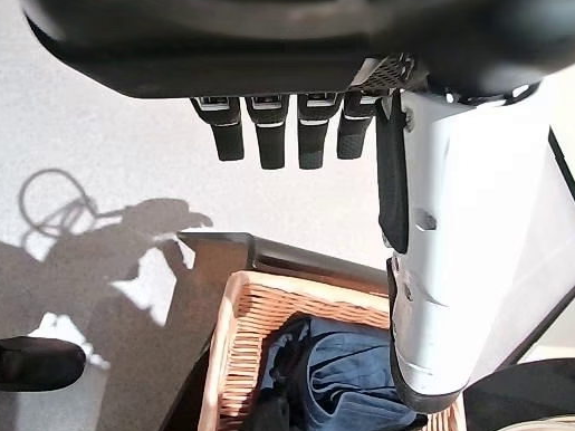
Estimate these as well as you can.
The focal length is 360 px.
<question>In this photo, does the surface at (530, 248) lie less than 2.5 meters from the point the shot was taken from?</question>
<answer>Yes</answer>
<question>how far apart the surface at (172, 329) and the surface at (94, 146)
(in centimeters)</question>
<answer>30 centimeters</answer>
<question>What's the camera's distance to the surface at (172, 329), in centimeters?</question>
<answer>54 centimeters</answer>
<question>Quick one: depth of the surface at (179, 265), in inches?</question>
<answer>22 inches</answer>
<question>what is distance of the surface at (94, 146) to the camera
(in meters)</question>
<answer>0.54 meters</answer>
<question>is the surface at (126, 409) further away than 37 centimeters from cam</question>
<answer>Yes</answer>
